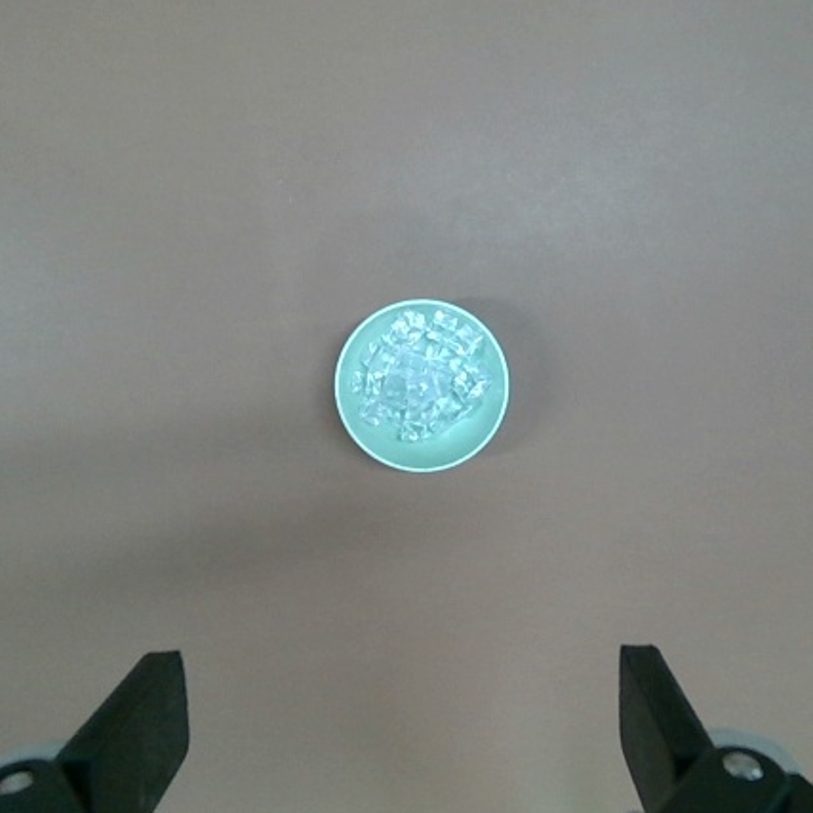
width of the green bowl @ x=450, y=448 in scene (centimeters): 13.5
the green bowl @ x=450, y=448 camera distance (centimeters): 59.6
